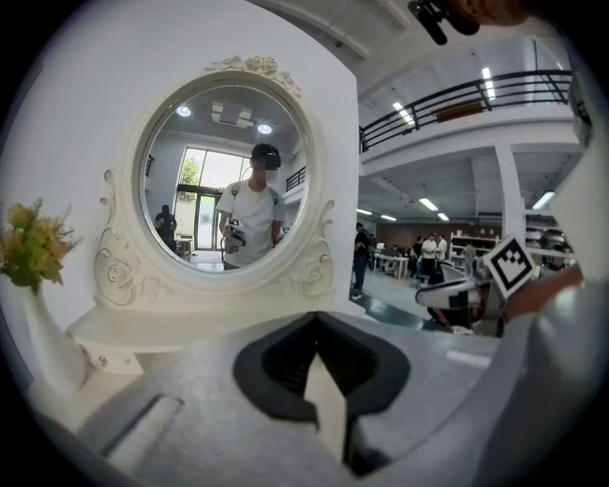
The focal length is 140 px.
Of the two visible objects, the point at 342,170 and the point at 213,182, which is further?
the point at 342,170

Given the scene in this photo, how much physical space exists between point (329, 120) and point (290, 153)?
0.786ft

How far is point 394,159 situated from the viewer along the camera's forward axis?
2.19m

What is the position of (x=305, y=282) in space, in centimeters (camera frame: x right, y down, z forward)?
(-1.1, 12.4, 42.7)

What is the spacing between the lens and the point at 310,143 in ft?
1.29

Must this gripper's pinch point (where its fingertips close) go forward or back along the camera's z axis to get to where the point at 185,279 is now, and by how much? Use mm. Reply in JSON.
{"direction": "forward", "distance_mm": 152}

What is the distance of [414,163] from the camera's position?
1956mm

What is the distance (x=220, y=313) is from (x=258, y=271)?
155mm

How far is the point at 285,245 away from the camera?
38.0 cm

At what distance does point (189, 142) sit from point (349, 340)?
19.92 inches

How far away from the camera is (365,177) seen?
9.521ft

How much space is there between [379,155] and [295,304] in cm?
303.7

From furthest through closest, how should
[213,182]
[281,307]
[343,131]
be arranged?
[343,131]
[281,307]
[213,182]

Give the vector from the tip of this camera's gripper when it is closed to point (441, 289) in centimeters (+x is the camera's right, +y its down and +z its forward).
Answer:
(20.9, 2.7, 7.3)

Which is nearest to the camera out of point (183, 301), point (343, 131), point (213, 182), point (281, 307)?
point (183, 301)

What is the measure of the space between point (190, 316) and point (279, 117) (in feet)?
2.03

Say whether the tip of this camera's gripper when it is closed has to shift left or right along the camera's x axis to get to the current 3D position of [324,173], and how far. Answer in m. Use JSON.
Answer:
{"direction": "right", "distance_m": 0.039}

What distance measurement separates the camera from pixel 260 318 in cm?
33.8

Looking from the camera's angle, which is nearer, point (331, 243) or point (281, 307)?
point (281, 307)

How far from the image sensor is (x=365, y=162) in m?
2.73

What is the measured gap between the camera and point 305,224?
39.7 cm

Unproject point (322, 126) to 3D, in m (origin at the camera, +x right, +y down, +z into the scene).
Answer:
(0.044, -0.412, 0.433)

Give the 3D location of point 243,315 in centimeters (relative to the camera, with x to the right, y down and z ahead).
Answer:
(-17.4, 19.5, 33.4)

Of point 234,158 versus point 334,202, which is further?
point 334,202

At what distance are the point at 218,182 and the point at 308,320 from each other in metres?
0.40

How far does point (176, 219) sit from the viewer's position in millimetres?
274

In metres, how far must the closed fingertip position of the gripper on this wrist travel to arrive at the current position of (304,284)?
0.33
